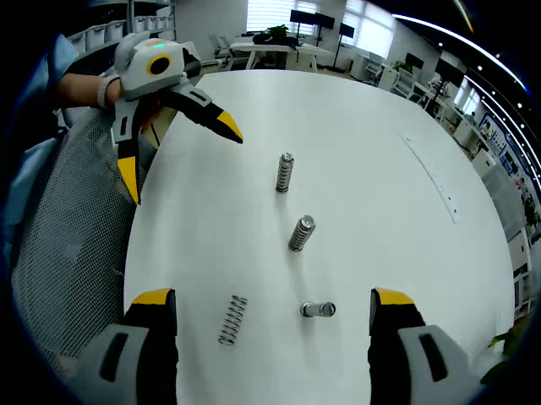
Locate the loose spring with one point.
(232, 319)

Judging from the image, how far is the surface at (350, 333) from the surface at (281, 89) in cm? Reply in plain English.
Measured in 3D, the distance from the surface at (350, 333) to the surface at (281, 89) is 57.2 cm.

